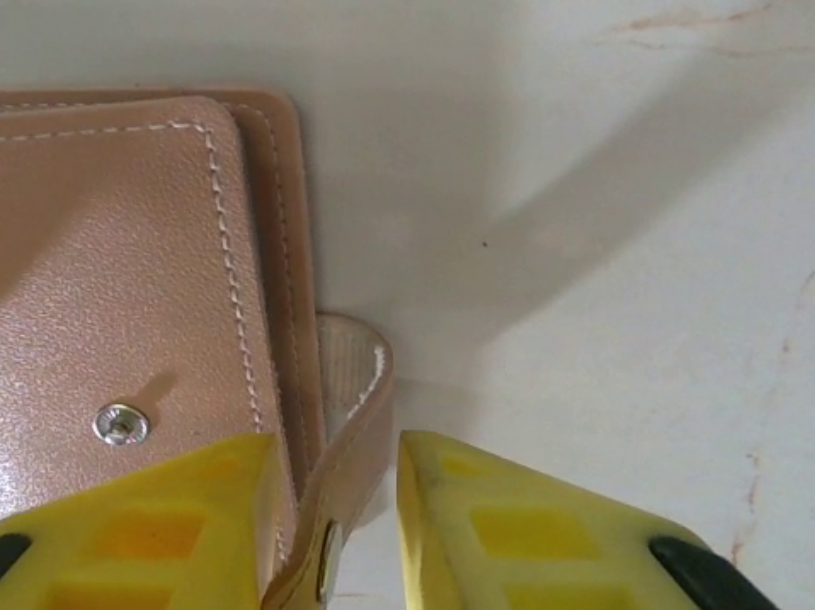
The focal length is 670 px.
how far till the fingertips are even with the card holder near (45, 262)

0.6 in

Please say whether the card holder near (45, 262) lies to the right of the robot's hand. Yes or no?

no

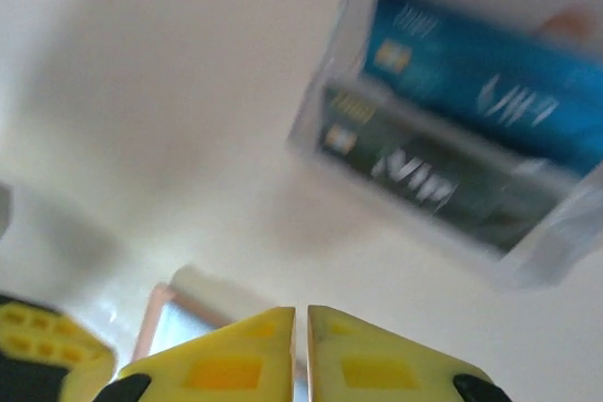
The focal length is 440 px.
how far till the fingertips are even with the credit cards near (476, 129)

2.6 in

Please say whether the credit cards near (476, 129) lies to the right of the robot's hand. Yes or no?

yes

